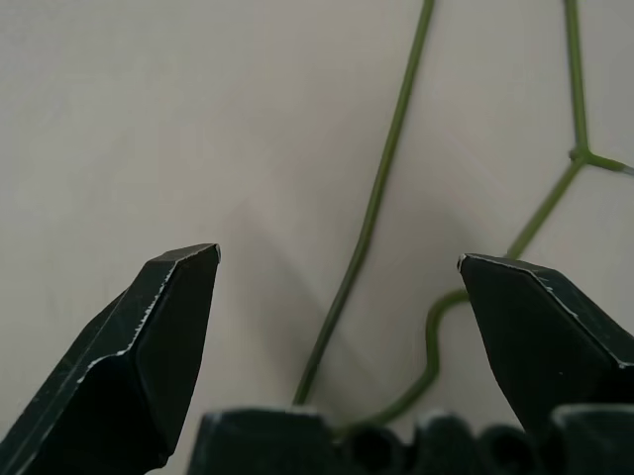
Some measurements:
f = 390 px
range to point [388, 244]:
14.6 cm
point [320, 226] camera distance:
14.5 cm
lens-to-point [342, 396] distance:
13.6 cm
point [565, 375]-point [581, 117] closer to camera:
point [565, 375]
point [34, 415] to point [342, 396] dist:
10.1 cm
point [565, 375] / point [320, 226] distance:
9.4 cm
